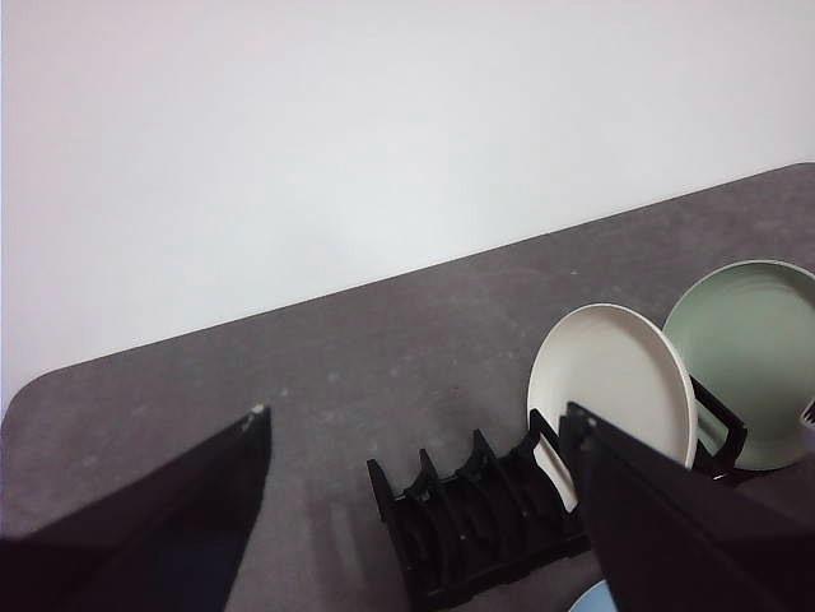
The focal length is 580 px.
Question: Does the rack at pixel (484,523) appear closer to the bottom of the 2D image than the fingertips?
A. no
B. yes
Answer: B.

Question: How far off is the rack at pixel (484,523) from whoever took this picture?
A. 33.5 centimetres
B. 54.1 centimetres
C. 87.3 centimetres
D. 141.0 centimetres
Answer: B.

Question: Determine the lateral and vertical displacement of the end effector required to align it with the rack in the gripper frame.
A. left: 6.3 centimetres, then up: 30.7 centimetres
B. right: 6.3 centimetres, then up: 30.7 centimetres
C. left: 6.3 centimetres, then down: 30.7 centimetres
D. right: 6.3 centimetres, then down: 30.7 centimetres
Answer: D.

